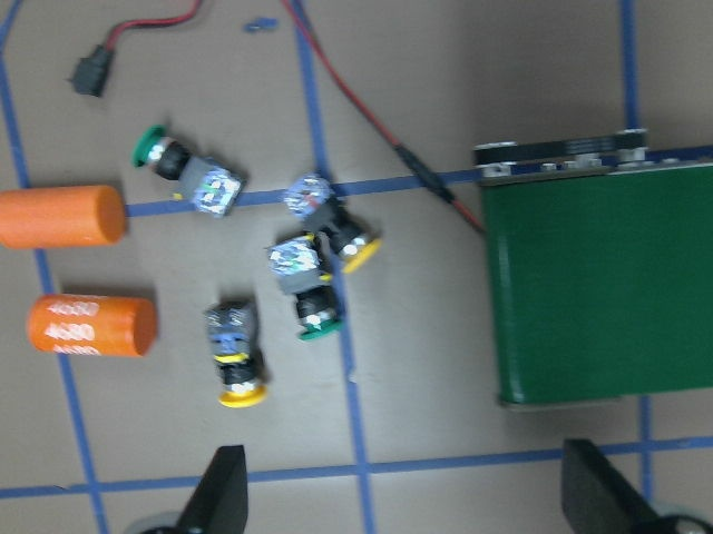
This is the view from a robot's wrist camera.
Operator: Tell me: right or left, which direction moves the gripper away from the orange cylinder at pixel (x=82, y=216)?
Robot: Right.
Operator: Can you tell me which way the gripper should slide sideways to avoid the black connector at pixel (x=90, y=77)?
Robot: Right.
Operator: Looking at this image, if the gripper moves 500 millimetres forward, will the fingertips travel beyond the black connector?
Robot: Yep.
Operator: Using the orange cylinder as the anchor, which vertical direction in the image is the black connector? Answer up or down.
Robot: Up.
